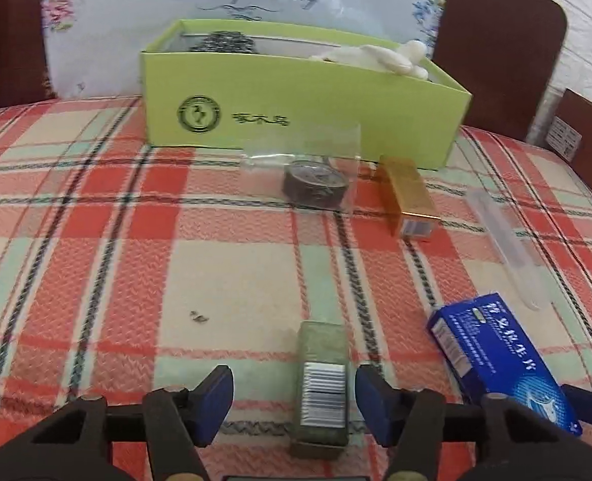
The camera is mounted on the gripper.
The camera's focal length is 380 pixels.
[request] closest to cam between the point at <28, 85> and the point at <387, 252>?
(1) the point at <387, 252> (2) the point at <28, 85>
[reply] 1
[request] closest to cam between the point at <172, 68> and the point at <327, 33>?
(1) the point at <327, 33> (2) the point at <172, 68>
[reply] 2
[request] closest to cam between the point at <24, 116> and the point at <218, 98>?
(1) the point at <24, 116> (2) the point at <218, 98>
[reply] 2
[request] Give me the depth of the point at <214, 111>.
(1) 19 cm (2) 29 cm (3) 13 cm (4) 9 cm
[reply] 2
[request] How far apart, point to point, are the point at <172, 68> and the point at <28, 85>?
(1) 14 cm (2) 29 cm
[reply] 2
